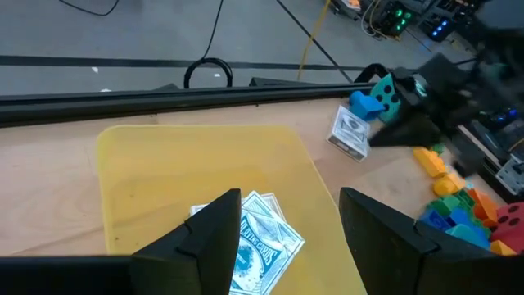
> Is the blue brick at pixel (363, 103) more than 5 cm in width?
yes
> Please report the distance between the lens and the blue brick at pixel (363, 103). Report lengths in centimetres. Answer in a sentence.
The blue brick at pixel (363, 103) appears at a camera distance of 48.9 cm.
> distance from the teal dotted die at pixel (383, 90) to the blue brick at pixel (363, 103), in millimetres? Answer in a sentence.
The teal dotted die at pixel (383, 90) and the blue brick at pixel (363, 103) are 76 mm apart.
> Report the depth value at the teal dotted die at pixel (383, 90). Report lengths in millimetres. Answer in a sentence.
The teal dotted die at pixel (383, 90) is at a depth of 529 mm.
